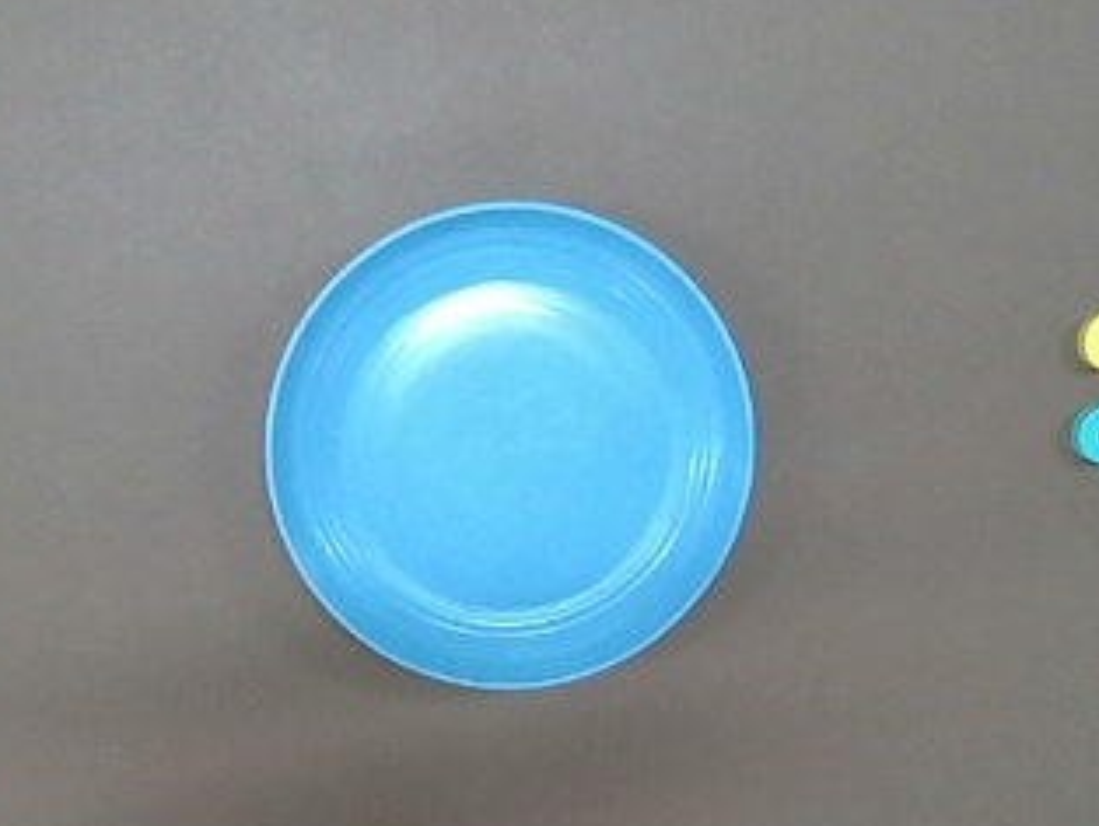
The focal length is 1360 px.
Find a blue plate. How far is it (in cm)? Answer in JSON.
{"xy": [509, 453], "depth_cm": 56.6}
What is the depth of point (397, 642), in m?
0.568
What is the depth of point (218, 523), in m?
0.574
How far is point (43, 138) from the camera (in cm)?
54.7
